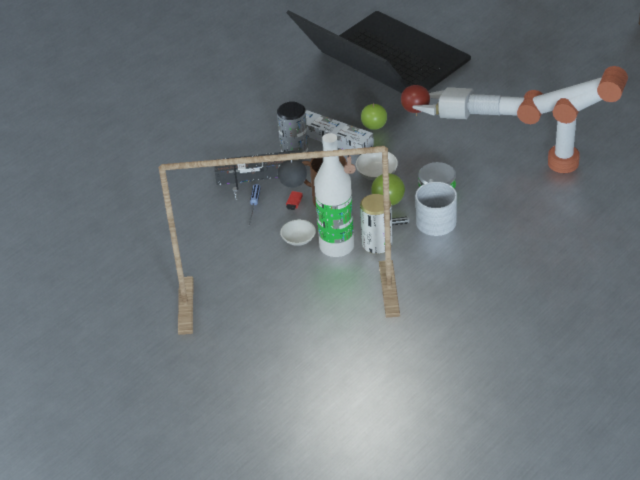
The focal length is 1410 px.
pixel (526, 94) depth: 318 cm
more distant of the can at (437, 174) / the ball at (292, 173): the can
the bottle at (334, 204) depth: 294 cm
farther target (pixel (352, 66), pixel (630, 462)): pixel (352, 66)
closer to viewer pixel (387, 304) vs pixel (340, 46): pixel (387, 304)
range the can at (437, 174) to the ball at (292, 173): 57 cm
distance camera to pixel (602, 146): 326 cm
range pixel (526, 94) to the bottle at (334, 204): 56 cm
